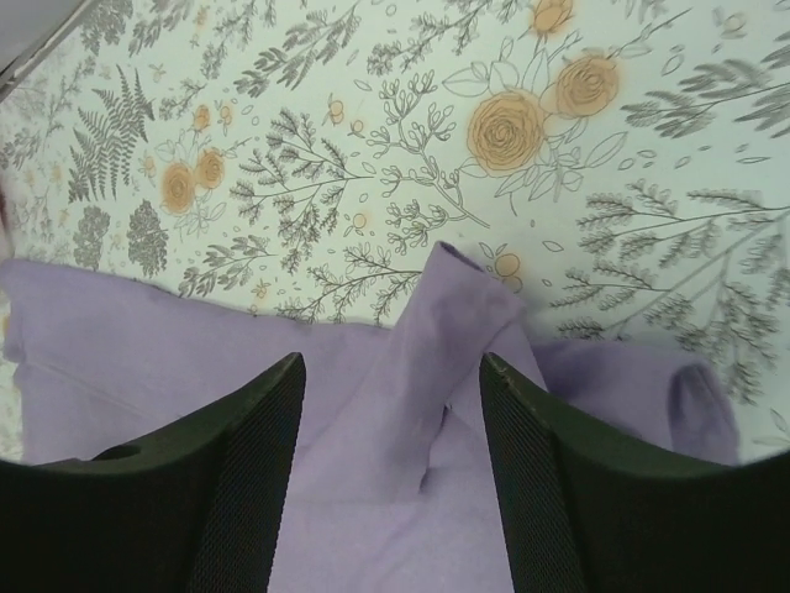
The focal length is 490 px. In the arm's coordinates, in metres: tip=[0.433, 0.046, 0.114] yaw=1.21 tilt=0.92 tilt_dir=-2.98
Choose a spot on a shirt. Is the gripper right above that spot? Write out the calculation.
Shirt: at (451, 310)
Spot straight below the gripper: (491, 328)
Offset right in the image ≈ -0.015 m
Offset up in the image ≈ 0.008 m
Image right, in the arm's axes = (cos(yaw), sin(yaw)) = (cos(1.21), sin(1.21)) = (0.353, 0.936)
Image up, in the arm's axes = (-sin(yaw), cos(yaw)) = (-0.936, 0.353)
Move = offset right × image right + offset up × image up = -0.015 × (0.353, 0.936) + 0.008 × (-0.936, 0.353) = (-0.013, -0.011) m
New position = tip + move = (0.433, 0.046) + (-0.013, -0.011) = (0.420, 0.035) m
Length of the move = √((-0.013)² + (-0.011)²) = 0.017 m
Lined up (within 0.02 m)? 0.017 < 0.02, so yes
